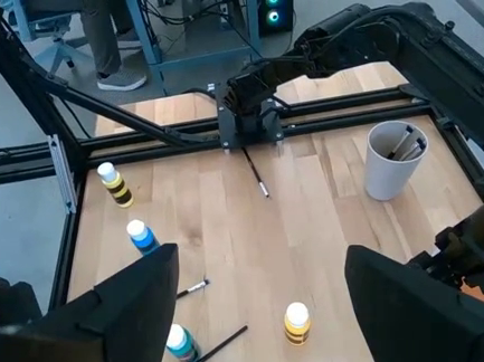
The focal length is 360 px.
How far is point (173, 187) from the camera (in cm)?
70.8
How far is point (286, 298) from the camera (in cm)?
55.5
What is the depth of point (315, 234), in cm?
61.2
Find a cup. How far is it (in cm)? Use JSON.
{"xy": [394, 134], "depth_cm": 57.5}
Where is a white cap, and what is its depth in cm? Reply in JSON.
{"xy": [296, 312], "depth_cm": 44.3}
